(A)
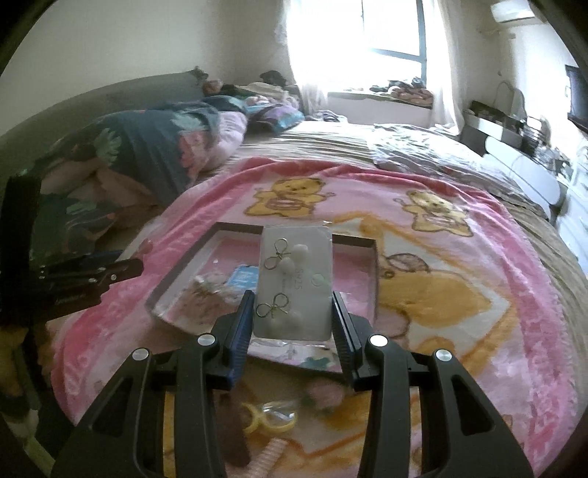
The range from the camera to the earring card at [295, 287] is 11 cm.
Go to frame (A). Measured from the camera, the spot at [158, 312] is 28 cm away.
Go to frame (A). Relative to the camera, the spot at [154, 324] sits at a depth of 28 cm.
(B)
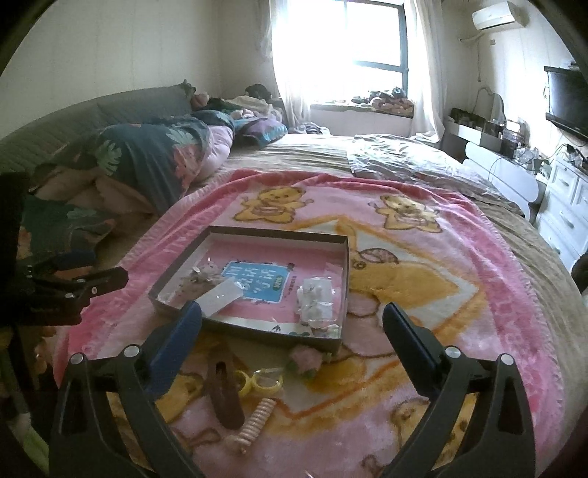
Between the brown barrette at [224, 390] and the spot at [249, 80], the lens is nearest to the brown barrette at [224, 390].
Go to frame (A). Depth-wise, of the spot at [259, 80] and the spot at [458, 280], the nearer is the spot at [458, 280].
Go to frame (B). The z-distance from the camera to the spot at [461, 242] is 44 cm.
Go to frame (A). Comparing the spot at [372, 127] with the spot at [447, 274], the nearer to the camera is the spot at [447, 274].
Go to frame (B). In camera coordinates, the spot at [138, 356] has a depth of 6 cm.
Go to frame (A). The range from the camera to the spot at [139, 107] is 109 cm.
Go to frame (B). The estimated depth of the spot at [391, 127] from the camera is 237 cm.
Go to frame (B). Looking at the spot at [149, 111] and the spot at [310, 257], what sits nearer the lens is the spot at [310, 257].
